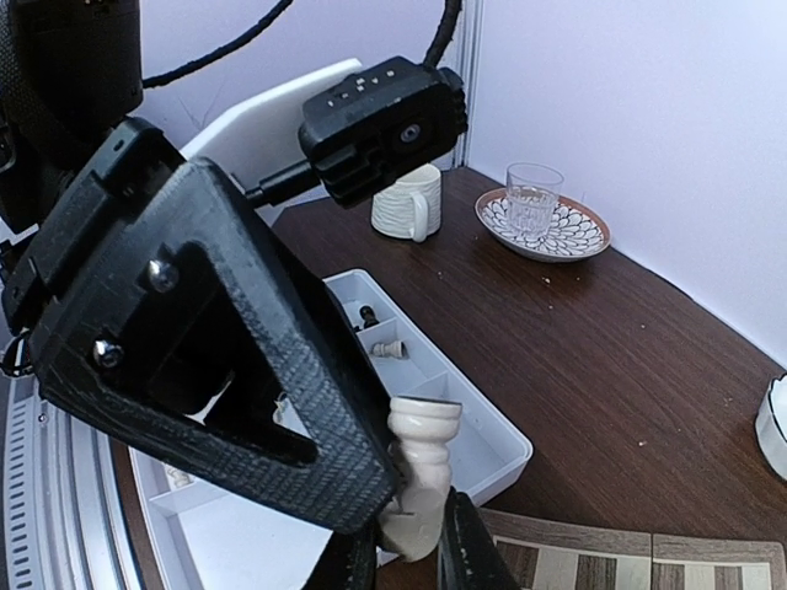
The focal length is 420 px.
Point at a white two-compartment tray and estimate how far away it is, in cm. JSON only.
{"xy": [217, 541], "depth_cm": 24.3}
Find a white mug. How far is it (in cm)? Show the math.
Location: (406, 212)
Opposite edges: (373, 203), (439, 203)
Span in the image = 439 − 373 = 66 px
Real span ≈ 9.2 cm
Distance from the camera = focal length × real span ÷ span in the image = 420 × 9.2 ÷ 66 = 58.5 cm
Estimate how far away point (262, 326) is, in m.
0.07
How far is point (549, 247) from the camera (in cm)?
56.9
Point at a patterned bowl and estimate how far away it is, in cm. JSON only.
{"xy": [578, 236], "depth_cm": 59.2}
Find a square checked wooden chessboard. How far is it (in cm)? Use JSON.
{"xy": [550, 556], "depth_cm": 22.7}
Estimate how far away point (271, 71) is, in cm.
56.8
